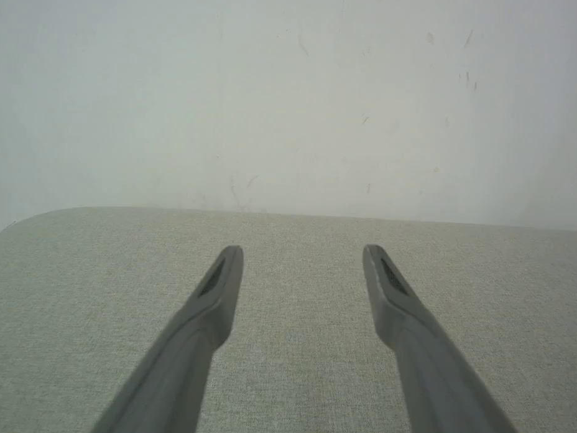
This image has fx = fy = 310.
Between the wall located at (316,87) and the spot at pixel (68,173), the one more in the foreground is the wall located at (316,87).
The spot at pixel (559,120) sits 50.5 centimetres from the camera.
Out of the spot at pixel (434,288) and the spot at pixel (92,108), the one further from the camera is the spot at pixel (92,108).
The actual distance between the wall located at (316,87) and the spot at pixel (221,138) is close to 19.0 centimetres.
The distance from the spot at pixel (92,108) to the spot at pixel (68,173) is 15.2 centimetres.
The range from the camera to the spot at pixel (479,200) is 59.6 centimetres.
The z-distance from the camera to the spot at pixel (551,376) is 20.2 centimetres.
